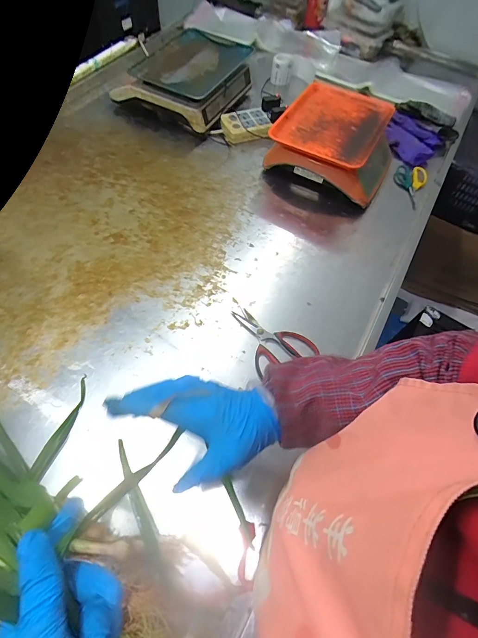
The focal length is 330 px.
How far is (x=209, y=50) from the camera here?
39.28 inches

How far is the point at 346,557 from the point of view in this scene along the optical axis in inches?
6.45

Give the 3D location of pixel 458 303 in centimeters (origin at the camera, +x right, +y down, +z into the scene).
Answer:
(103.6, -7.1, 154.4)

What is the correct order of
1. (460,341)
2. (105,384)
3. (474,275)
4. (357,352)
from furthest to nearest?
(474,275) → (357,352) → (105,384) → (460,341)

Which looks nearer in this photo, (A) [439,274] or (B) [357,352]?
(B) [357,352]

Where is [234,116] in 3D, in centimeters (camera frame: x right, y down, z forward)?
(-1.4, -57.5, 92.7)

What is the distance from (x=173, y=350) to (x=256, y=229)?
354mm

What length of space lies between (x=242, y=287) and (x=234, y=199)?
271 millimetres

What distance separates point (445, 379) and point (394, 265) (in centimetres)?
49.9

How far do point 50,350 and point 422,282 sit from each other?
1532 mm

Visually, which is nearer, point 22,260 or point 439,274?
point 22,260

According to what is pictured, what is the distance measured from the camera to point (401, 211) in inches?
32.48

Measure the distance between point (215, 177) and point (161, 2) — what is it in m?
1.581

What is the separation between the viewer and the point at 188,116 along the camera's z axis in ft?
2.889

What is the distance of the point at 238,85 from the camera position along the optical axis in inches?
37.92

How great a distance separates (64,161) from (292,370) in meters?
0.874

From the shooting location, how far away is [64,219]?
2.498 feet

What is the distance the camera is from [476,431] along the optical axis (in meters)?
0.183

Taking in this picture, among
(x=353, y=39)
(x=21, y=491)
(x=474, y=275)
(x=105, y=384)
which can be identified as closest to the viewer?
(x=21, y=491)

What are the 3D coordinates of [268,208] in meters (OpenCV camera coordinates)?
(0.074, -0.279, 0.828)

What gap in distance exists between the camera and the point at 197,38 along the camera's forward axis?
1.036m

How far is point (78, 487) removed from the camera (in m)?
0.513

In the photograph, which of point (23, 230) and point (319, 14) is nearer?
point (23, 230)
